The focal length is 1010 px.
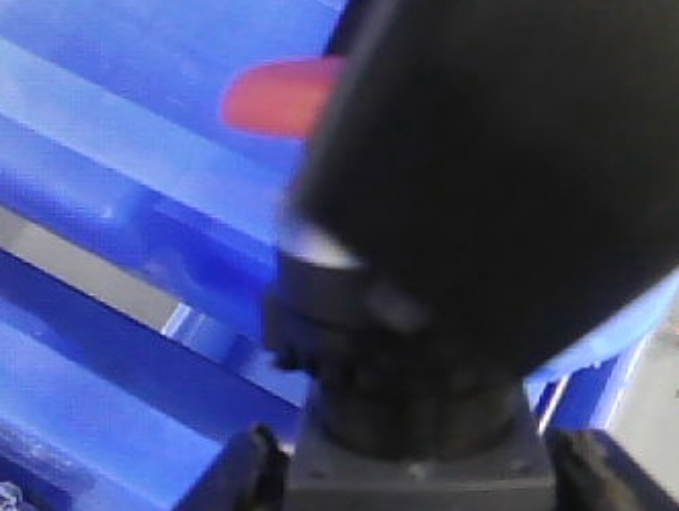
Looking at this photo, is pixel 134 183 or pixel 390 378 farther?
pixel 134 183

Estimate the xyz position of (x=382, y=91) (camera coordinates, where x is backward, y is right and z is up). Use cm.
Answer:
(-8.7, 0.4, 1.4)

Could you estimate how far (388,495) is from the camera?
0.327 ft

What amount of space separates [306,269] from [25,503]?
0.248m

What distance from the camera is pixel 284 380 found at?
361mm

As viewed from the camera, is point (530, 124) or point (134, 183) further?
point (134, 183)

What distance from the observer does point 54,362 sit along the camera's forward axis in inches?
7.76

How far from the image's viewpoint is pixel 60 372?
0.645 feet

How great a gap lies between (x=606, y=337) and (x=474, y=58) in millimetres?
99

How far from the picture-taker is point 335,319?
9.8 centimetres

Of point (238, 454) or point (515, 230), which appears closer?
point (515, 230)

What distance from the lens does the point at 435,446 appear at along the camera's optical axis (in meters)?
0.104

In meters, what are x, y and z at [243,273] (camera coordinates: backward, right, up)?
(-0.259, -0.024, -0.005)

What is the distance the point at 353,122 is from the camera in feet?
0.299

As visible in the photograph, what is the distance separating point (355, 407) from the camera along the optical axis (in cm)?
10.3

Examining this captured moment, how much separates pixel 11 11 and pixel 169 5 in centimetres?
6.0

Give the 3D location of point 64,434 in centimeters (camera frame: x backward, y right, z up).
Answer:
(-19.2, -5.1, -3.3)

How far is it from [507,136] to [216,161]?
0.459 ft

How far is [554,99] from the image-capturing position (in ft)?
0.262

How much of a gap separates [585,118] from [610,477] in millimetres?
37

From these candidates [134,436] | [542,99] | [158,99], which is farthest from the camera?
[158,99]

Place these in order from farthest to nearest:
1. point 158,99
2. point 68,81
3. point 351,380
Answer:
1. point 158,99
2. point 68,81
3. point 351,380
